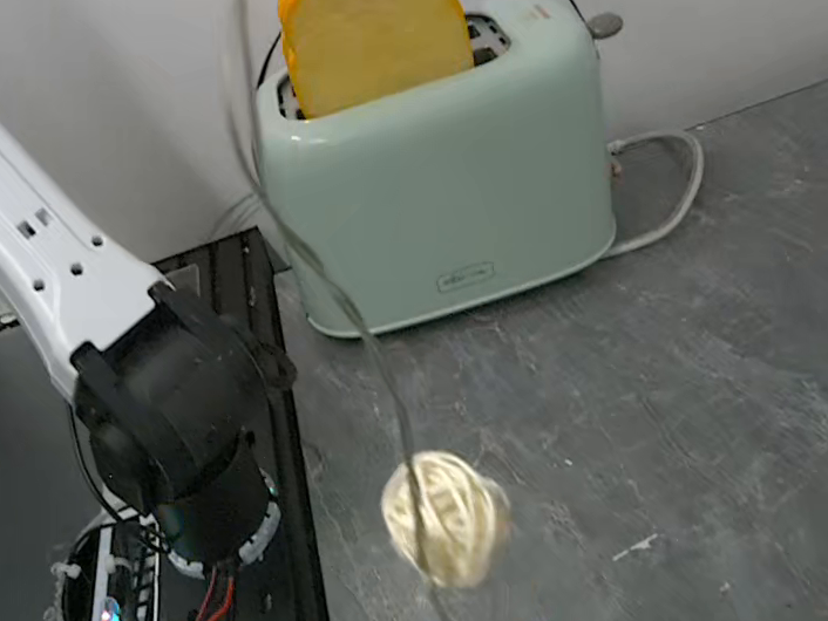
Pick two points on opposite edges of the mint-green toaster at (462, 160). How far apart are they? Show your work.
Physical size ≈ 21.0 cm
Opposite edges: (290, 226), (602, 108)
Apparent size = sqrt((602 - 290)^2 + (226 - 108)^2) = 334 px
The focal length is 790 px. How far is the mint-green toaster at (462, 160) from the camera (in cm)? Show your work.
Depth = focal length * physical size / apparent size = 790 * 21.0 / 334 = 49.7 cm
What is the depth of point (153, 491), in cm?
37.1
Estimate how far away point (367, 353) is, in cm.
56.0
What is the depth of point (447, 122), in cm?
47.2
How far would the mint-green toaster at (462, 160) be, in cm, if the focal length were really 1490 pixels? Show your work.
Depth = focal length * physical size / apparent size = 1490 * 21.0 / 334 = 93.7 cm
